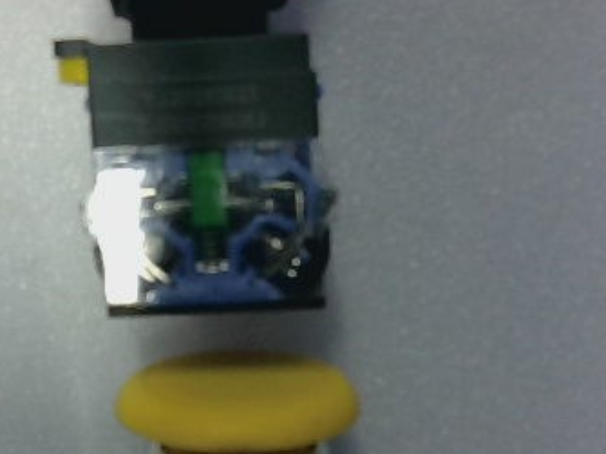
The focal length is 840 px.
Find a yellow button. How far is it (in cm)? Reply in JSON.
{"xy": [232, 400], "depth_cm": 13.2}
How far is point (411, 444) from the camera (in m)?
0.156
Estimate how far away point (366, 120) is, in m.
0.150
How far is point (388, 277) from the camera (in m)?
0.153
